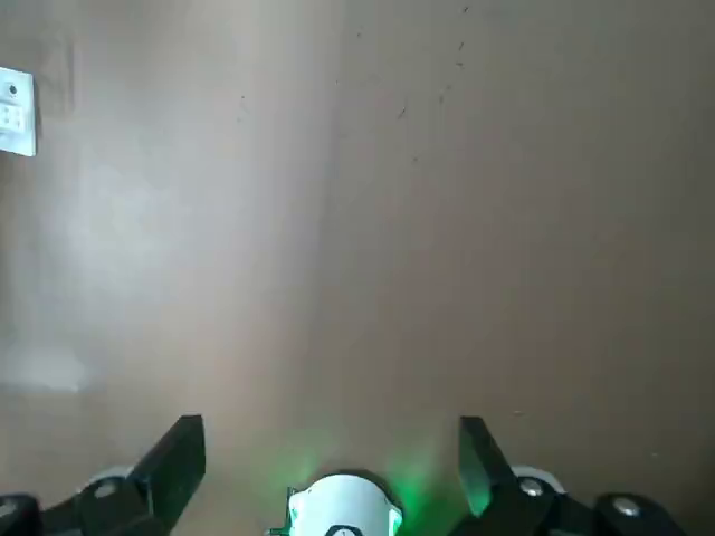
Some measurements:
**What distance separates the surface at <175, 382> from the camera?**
66.0 cm

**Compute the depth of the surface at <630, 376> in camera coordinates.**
62.2 cm

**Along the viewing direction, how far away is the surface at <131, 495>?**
9.5 cm

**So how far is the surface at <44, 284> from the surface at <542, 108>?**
71.1 cm

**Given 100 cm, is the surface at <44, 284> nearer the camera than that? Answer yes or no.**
yes

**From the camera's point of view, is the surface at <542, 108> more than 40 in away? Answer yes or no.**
no

